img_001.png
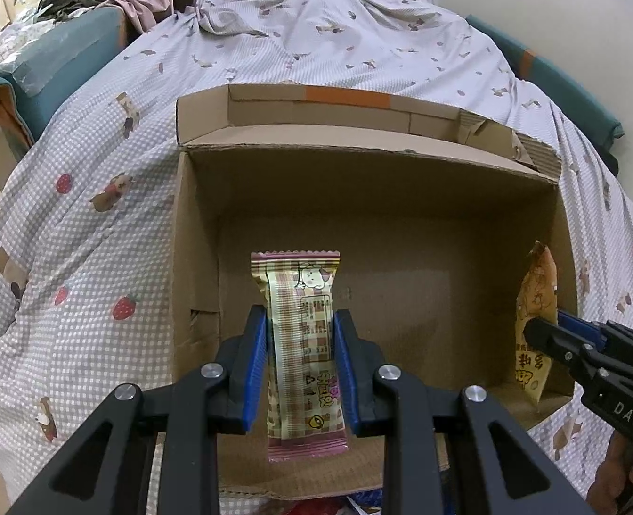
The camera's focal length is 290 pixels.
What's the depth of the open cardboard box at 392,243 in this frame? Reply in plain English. The camera's distance to the open cardboard box at 392,243 comes out to 24.9 cm.
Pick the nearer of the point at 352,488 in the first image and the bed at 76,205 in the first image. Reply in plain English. For the point at 352,488 in the first image versus the bed at 76,205 in the first image, closer to the camera is the point at 352,488 in the first image.
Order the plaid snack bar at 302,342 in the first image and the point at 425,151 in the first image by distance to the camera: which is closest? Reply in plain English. Looking at the plaid snack bar at 302,342 in the first image and the point at 425,151 in the first image, what sits nearer the lens is the plaid snack bar at 302,342 in the first image.
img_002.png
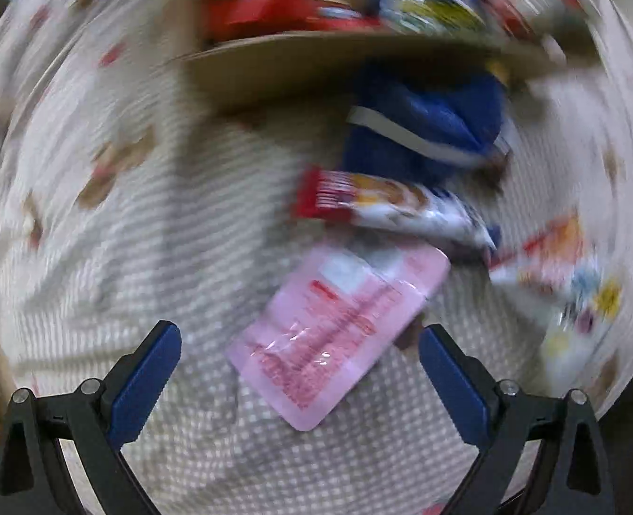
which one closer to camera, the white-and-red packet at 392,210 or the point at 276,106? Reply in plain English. Comparing the white-and-red packet at 392,210 and the point at 276,106, the smaller distance from the camera belongs to the white-and-red packet at 392,210.
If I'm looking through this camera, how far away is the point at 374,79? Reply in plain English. Relative to the camera, the point at 374,79 sits at a depth of 12.0 cm.
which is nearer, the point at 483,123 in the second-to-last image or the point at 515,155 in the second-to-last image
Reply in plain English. In the depth comparison of the point at 483,123 in the second-to-last image and the point at 515,155 in the second-to-last image, the closer one is the point at 515,155 in the second-to-last image.
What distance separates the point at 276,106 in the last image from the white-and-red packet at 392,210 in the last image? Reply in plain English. The Euclidean distance from the point at 276,106 in the last image to the white-and-red packet at 392,210 in the last image measures 9.5 cm.
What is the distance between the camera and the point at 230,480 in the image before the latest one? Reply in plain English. As far as I can tell, the point at 230,480 in the image before the latest one is 11.5 cm from the camera.
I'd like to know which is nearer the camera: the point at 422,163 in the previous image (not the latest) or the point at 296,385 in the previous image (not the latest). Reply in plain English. In the depth comparison of the point at 422,163 in the previous image (not the latest) and the point at 296,385 in the previous image (not the latest), the closer one is the point at 296,385 in the previous image (not the latest).
